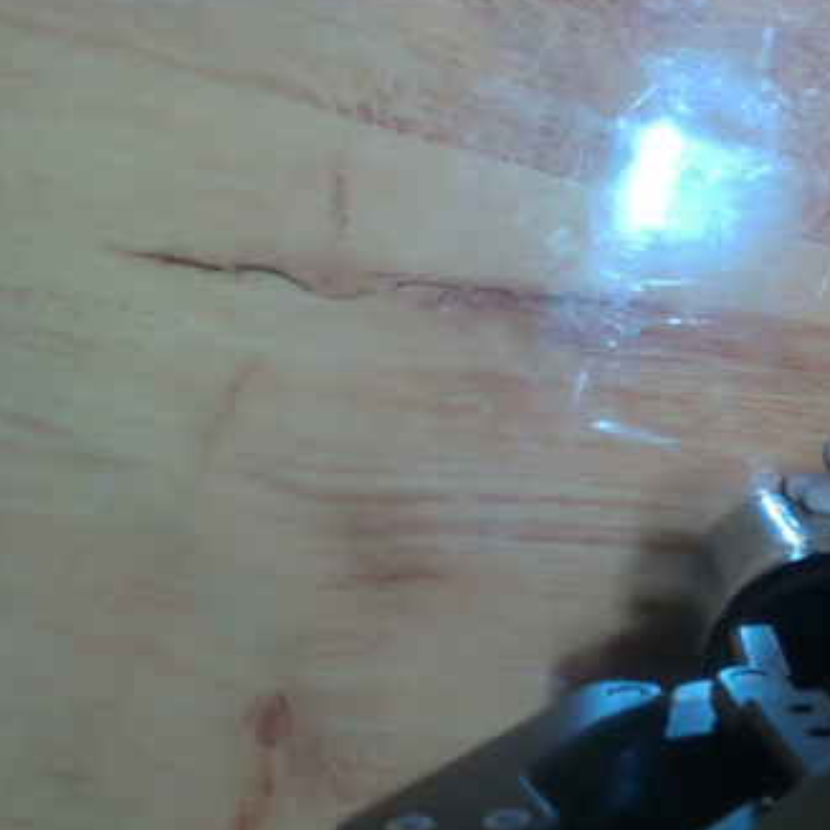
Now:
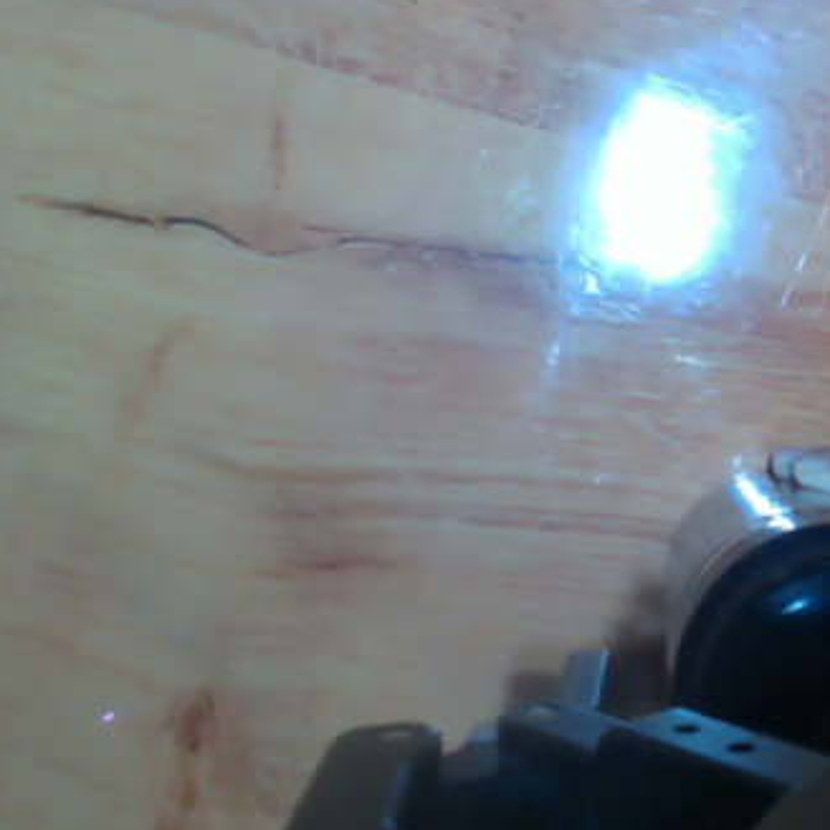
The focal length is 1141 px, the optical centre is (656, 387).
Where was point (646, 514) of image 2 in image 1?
[677, 530]
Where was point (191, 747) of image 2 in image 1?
[268, 742]
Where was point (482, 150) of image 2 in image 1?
[524, 200]
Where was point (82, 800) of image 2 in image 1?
[172, 791]
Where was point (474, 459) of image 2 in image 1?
[521, 481]
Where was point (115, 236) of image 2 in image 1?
[191, 282]
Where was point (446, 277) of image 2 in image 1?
[493, 316]
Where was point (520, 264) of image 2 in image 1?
[559, 304]
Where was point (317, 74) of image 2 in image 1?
[373, 132]
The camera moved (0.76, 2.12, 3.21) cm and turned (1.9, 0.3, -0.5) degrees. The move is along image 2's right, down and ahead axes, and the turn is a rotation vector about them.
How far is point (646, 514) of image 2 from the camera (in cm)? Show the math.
Match in image 1: (677, 530)
Lens distortion: small
With the camera's turn undone = (677, 530) rotated by (-1.9, -0.3, 0.5) degrees = (670, 569)
Parallax in y = 569 − 514 = 55 px
Pixels from centre = 569 − 387 = 182 px
Depth = (focal length × move down − pixels from centre × move ahead) / parallax = (1141 × 2.12 − 182 × 3.21) / 55 = (2418.92 − 584.22) / 55 = 1834.7 / 55 = 33.4 cm
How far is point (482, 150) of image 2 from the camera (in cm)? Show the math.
Match in image 1: (524, 200)
Lens distortion: small
With the camera's turn undone = (524, 200) rotated by (-1.9, -0.3, 0.5) degrees = (520, 237)
Parallax in y = 237 − 150 = 87 px
Pixels from centre = 237 − 387 = -150 px
Depth = (focal length × move down − pixels from centre × move ahead) / parallax = (1141 × 2.12 − (-150) × 3.21) / 87 = (2418.92 − (-481.5)) / 87 = 2900.42 / 87 = 33.3 cm
